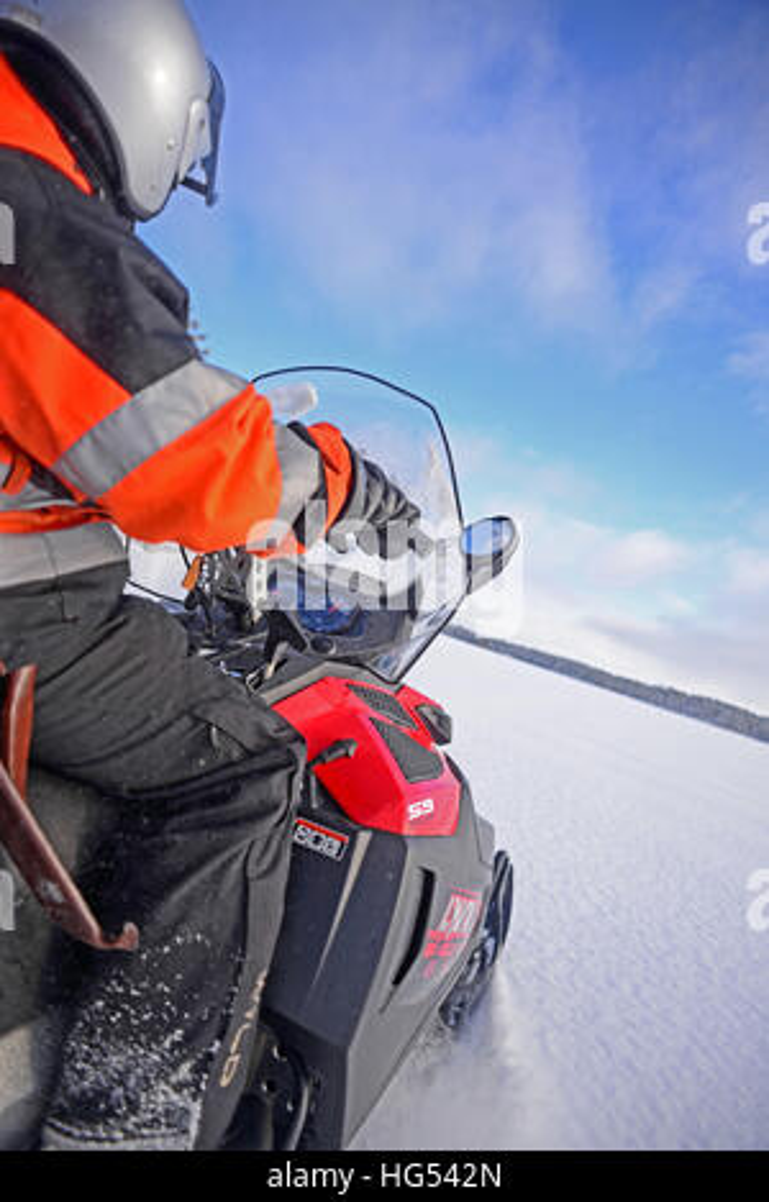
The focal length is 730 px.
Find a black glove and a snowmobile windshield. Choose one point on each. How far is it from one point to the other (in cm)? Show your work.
Black glove: pixel (375, 513), depth ≈ 91.4 cm
Snowmobile windshield: pixel (347, 572), depth ≈ 121.2 cm
Offset across the image ≈ 8.1 cm
Depth offset = 121.2 - 91.4 = 29.8 cm
Distance = √(offset across the image² + depth offset²) = √(8.1² + 29.8²) = 30.9 cm
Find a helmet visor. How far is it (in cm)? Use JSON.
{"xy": [211, 142], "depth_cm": 99.2}
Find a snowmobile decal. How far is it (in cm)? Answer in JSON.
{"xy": [452, 931], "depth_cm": 101.6}
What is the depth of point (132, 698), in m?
0.781
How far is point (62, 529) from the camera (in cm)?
73.7
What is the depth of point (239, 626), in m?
1.185
